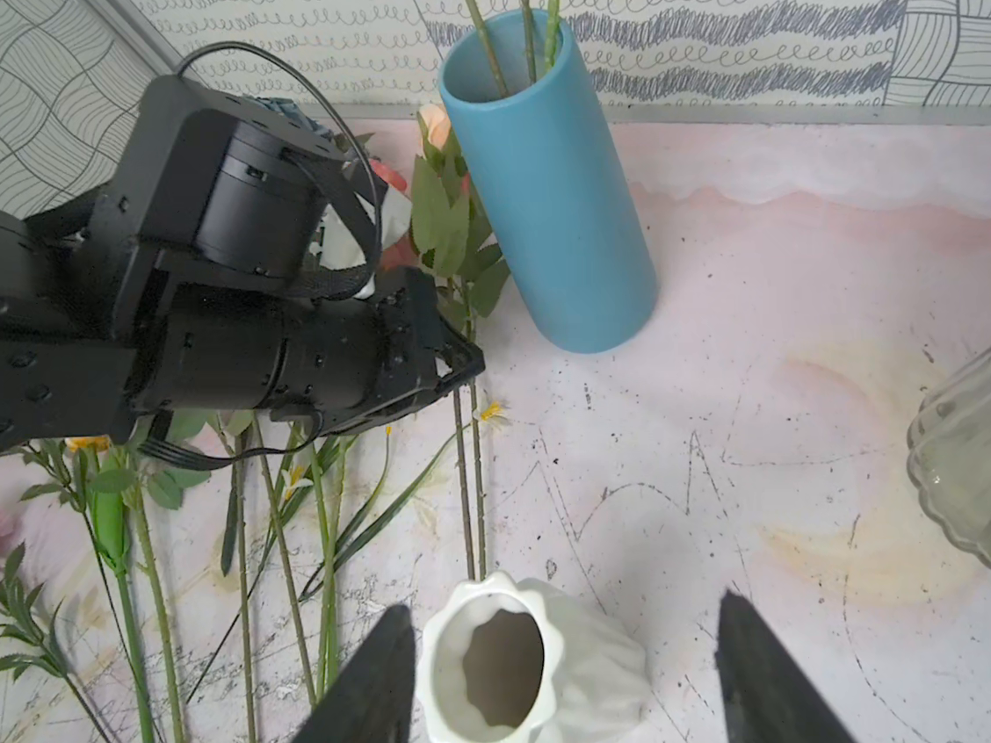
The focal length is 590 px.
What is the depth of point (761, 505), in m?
0.359
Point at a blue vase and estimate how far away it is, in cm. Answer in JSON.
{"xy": [539, 151], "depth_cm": 29.0}
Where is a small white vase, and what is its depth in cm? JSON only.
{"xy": [522, 642], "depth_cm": 20.8}
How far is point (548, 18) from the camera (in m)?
0.286
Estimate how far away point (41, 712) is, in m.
0.416
